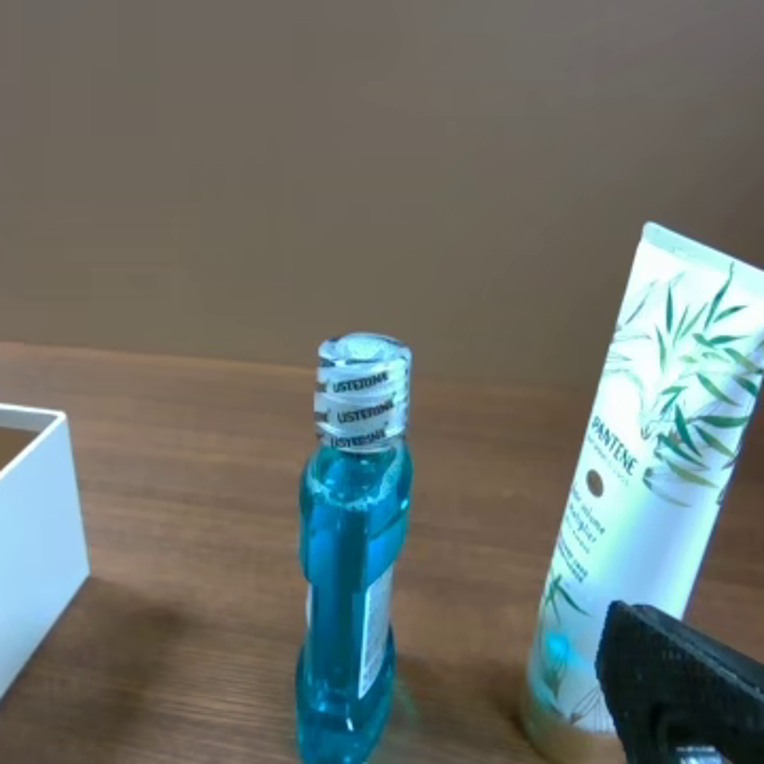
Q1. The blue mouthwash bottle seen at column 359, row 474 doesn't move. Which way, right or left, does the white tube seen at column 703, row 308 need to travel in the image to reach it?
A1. left

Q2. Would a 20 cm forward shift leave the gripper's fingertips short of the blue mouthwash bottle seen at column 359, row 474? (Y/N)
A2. N

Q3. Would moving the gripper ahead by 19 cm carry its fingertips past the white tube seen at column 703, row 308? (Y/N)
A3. Y

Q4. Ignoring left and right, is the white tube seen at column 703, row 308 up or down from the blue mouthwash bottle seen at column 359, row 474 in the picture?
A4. up

